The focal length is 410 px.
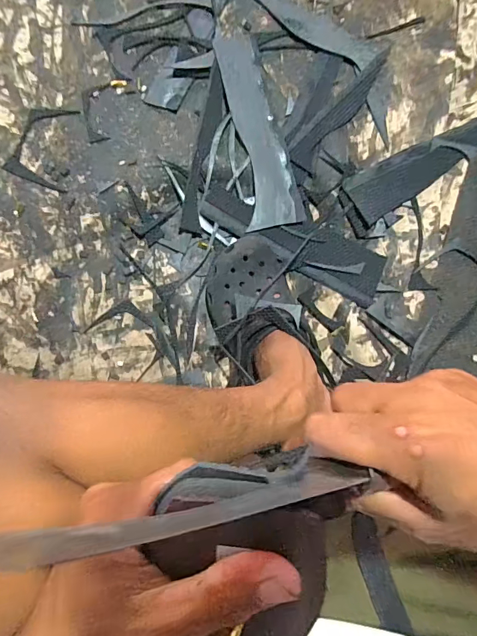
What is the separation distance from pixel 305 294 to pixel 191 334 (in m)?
0.163

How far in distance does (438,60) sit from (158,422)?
0.591 meters

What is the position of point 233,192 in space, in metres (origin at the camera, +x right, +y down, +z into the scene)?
(-0.007, -0.169, 0.550)

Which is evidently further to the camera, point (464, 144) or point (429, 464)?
point (464, 144)

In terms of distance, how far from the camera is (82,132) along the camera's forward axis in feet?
1.813

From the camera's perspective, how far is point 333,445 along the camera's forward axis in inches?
7.56

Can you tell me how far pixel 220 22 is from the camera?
1.820ft

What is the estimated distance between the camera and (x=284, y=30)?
0.557m

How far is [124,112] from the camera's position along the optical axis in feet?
1.828

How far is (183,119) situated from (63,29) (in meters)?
0.208

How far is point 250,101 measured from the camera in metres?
0.544

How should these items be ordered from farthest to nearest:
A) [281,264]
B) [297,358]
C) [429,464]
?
[281,264] > [297,358] > [429,464]

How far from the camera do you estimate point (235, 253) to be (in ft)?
1.641

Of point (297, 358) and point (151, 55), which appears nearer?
point (297, 358)

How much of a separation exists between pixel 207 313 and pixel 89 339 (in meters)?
0.161

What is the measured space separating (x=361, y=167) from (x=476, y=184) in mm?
154

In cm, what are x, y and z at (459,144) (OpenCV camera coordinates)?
(29.6, -23.3, 55.0)

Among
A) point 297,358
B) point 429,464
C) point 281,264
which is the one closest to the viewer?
point 429,464

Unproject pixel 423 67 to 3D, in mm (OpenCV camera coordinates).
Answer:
(249, -337, 551)

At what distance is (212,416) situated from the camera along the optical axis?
33.4cm

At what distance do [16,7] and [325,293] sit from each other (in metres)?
0.571

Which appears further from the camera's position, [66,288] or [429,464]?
[66,288]

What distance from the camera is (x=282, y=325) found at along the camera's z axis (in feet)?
1.518
